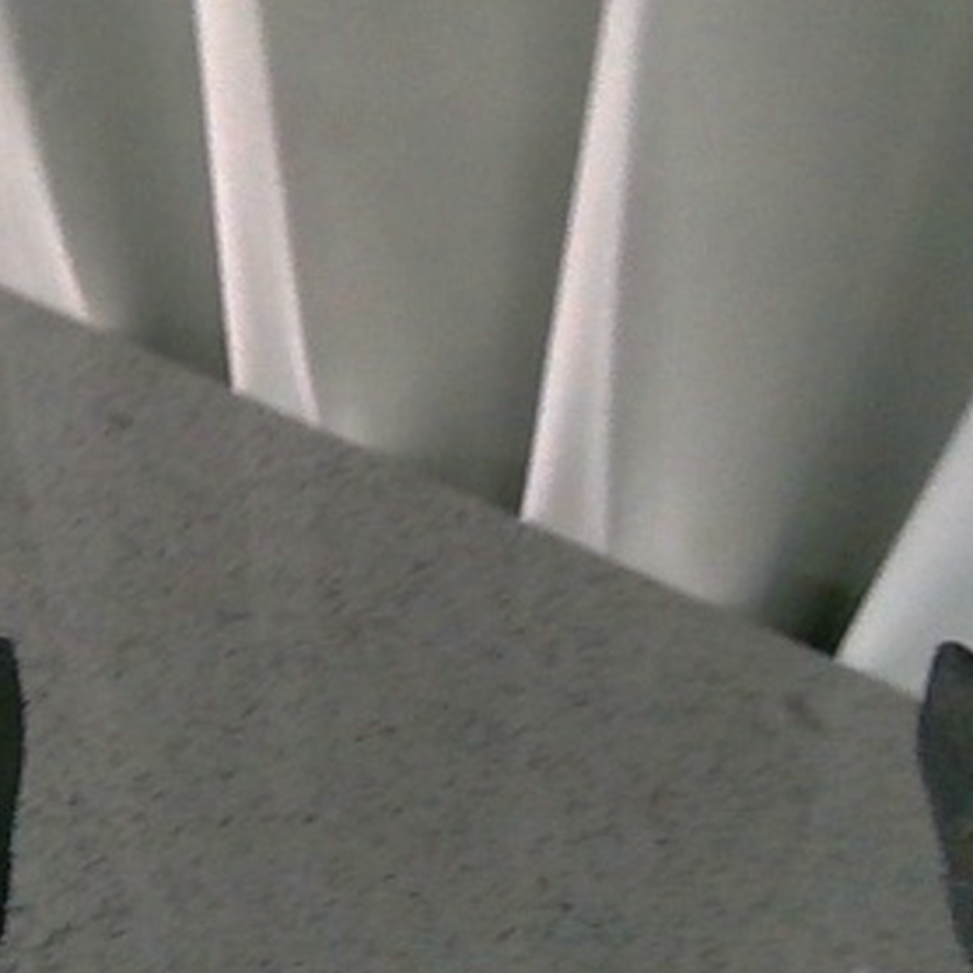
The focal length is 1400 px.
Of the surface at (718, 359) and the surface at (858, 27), the surface at (718, 359) is lower.
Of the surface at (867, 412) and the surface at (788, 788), the surface at (788, 788) is lower.
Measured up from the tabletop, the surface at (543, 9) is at 19.2 centimetres.
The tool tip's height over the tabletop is 30.1 centimetres.
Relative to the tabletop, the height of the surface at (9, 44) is 14.1 centimetres.
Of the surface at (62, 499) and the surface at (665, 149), the surface at (62, 499) is lower.
